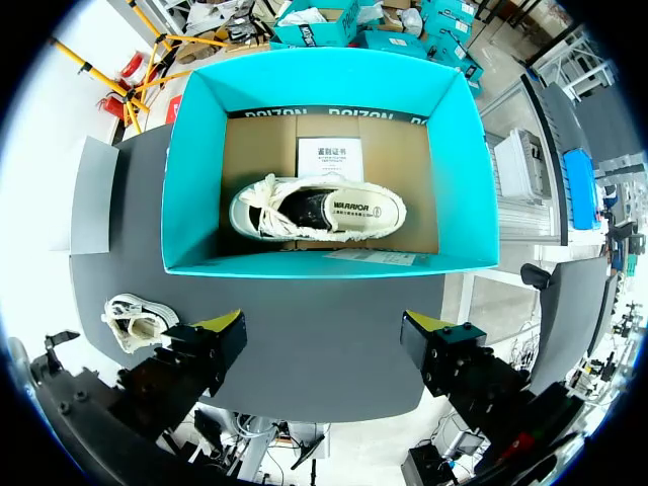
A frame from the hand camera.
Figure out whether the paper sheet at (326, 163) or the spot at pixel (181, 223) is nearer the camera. The spot at pixel (181, 223)
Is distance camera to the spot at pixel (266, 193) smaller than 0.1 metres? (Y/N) N
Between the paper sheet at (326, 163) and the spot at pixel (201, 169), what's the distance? Approx. 0.204 metres
